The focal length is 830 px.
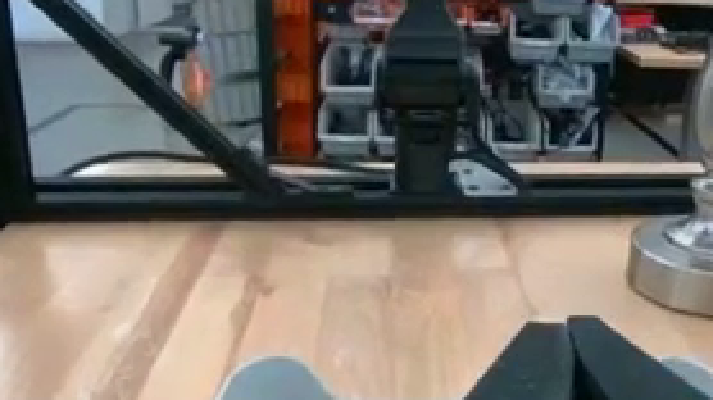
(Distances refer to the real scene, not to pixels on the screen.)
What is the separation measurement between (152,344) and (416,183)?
0.296 m

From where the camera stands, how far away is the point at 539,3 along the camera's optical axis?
209.6cm

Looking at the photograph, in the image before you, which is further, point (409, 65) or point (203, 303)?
point (409, 65)

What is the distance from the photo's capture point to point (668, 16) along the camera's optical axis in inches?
108.23

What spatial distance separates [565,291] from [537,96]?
1683 millimetres

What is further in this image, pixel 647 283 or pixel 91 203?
pixel 91 203

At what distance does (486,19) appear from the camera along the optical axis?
218.2cm

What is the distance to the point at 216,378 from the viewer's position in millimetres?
485

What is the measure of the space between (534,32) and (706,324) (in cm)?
173.4

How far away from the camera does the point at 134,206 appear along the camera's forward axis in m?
0.742

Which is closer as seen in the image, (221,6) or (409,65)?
(409,65)

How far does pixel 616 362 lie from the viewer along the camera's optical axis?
3.31 inches

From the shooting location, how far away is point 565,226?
0.700 m

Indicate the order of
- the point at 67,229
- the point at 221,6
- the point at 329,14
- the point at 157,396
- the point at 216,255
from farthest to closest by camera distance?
the point at 221,6
the point at 329,14
the point at 67,229
the point at 216,255
the point at 157,396

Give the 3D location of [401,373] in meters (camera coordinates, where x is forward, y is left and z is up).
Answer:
(0.482, -0.028, -0.100)

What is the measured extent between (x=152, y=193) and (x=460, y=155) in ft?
0.899

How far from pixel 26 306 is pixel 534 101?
1.802 metres

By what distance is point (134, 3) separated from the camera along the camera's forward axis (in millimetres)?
5222

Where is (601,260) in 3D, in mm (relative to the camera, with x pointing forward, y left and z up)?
(630, -193, -47)

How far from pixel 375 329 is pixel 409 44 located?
25.2 cm

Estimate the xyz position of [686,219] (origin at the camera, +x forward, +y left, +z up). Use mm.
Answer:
(602, -251, -15)

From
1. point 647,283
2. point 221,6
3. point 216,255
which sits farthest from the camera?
point 221,6

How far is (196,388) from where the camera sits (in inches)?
18.77
